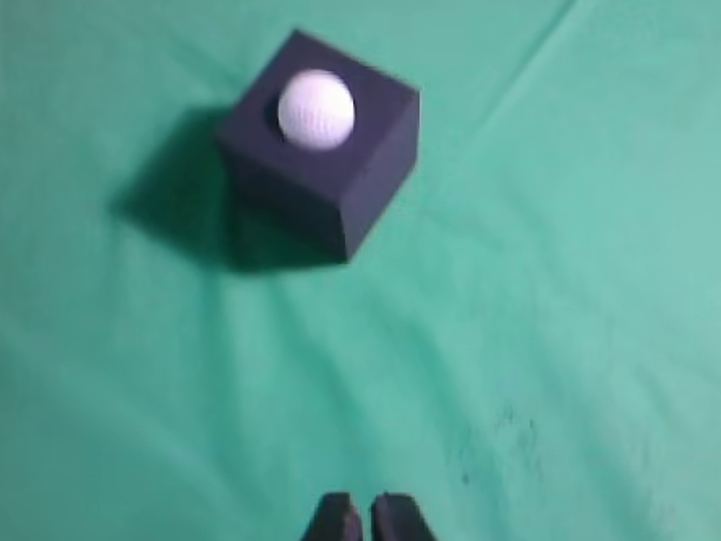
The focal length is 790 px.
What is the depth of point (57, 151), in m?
0.516
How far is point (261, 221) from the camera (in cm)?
49.3
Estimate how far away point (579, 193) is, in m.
0.500
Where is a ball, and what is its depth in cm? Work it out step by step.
Position in the image: (316, 107)
Opposite edges: (277, 110), (354, 110)
Size in pixels = 354 - 277 = 77 px
Actual size ~ 4.0 cm
Depth = focal length * actual size / size in pixels = 790 * 4.0 / 77 = 41.0 cm
